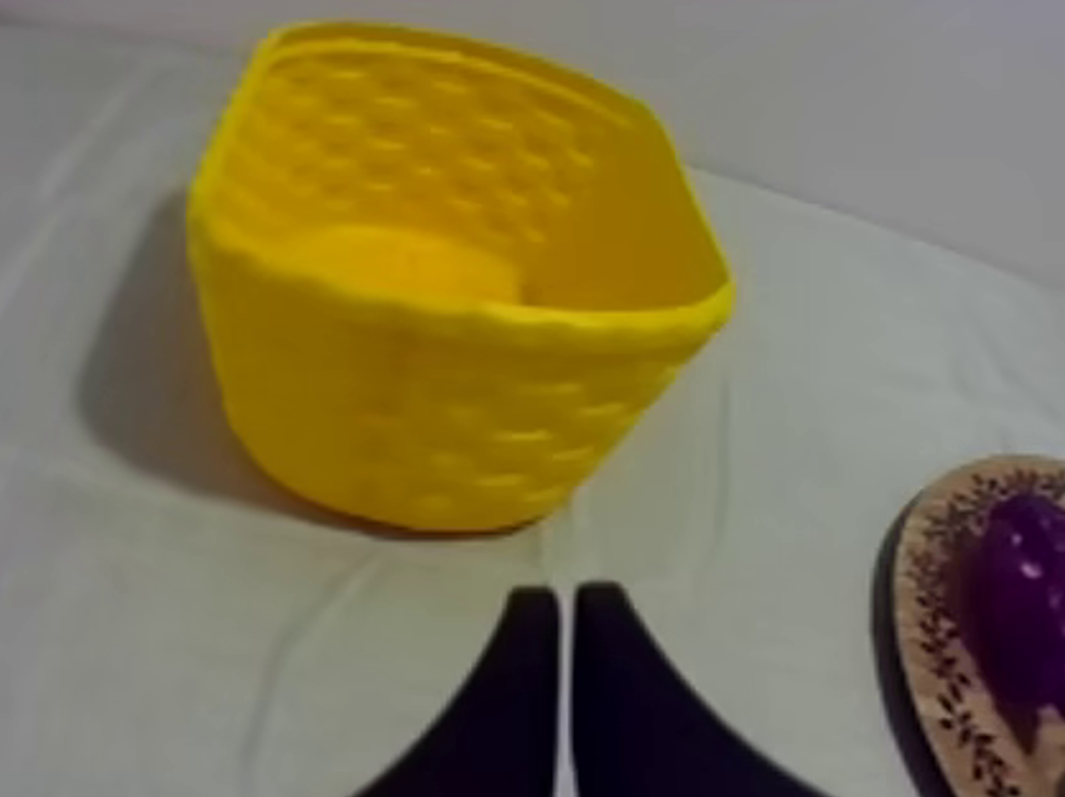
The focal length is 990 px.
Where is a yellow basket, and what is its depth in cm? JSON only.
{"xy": [459, 268], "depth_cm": 50.1}
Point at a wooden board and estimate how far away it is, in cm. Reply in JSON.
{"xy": [1020, 760], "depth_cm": 34.8}
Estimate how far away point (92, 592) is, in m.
0.306
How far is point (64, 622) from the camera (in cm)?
29.3
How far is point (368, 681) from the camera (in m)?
0.311
